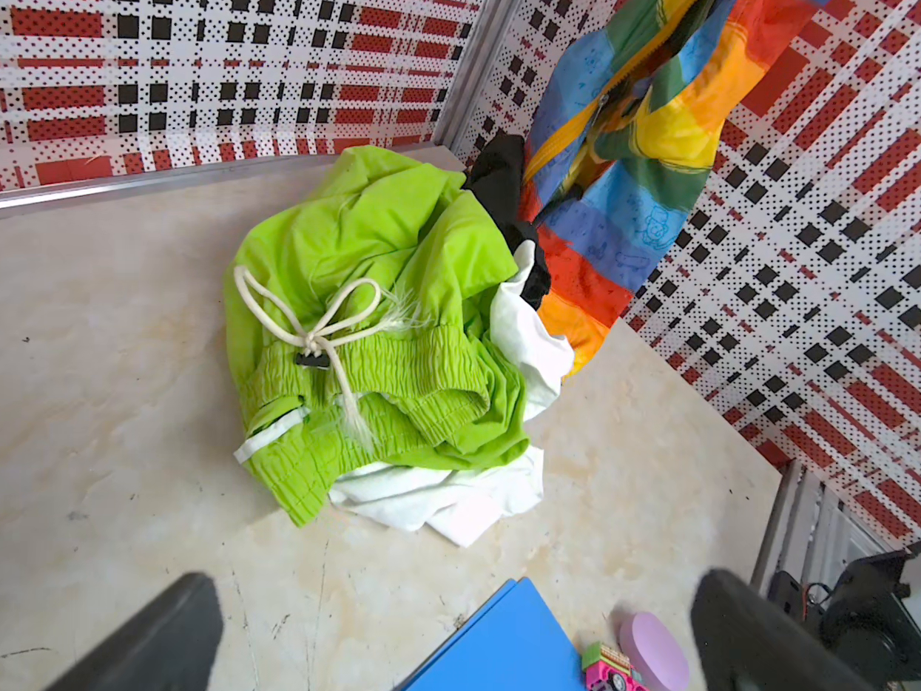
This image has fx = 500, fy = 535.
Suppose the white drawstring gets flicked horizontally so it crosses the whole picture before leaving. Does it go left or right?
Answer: Right
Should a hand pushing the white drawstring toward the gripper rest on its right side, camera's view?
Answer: No
